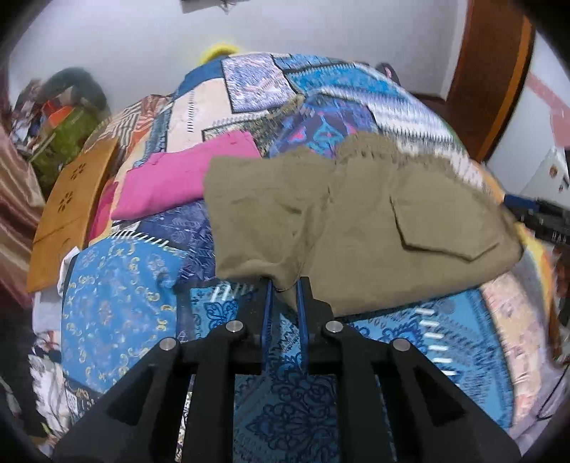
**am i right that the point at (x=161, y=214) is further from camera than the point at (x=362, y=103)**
No.

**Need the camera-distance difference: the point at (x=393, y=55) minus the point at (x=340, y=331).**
44.9 inches.

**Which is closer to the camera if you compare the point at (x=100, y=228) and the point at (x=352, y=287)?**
The point at (x=352, y=287).

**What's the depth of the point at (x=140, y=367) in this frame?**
1.9 inches.

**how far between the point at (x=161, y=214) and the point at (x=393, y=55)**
79.2 inches.

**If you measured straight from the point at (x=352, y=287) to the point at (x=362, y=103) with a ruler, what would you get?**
15.0 inches.

